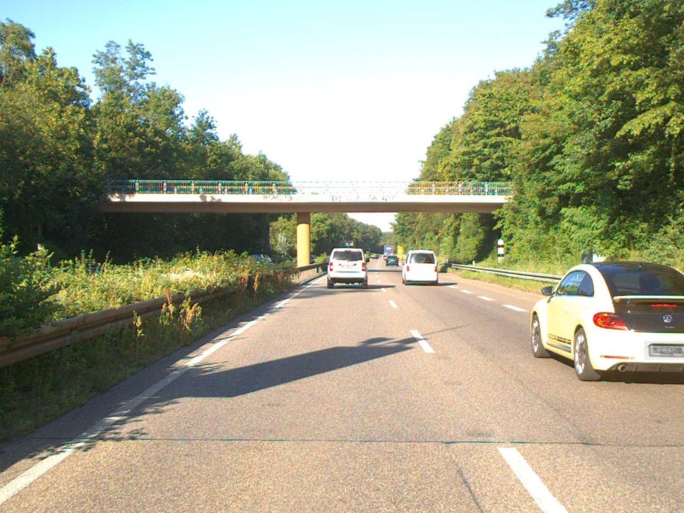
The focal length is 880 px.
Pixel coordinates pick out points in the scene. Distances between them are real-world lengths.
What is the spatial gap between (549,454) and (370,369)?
5.04 meters

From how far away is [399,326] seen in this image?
61.3ft

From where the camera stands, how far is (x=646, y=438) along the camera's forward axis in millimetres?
7546

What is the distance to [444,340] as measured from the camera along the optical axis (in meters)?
15.7

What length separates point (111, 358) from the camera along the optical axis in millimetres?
11073

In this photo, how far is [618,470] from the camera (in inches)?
250

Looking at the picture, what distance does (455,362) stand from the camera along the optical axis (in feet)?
41.0

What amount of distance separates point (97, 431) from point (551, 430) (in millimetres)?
3949

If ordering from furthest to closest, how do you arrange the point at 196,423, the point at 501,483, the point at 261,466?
the point at 196,423 > the point at 261,466 > the point at 501,483

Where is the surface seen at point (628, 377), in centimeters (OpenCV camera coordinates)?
(324, 131, 996)

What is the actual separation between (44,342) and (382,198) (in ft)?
200

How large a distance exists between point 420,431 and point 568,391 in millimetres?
3003

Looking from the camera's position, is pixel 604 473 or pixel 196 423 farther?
pixel 196 423

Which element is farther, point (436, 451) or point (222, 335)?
point (222, 335)

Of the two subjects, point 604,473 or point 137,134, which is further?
point 137,134

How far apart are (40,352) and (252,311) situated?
14.1 m

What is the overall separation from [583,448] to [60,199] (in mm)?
53851

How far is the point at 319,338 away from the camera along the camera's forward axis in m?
16.1

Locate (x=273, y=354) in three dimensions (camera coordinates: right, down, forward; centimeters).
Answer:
(-105, 143, 1355)

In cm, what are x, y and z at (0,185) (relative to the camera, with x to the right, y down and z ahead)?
(-1761, -348, 4578)

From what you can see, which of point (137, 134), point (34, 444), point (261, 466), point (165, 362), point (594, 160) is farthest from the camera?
point (137, 134)

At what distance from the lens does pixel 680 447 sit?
7.15m

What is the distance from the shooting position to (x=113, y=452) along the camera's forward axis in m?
6.90
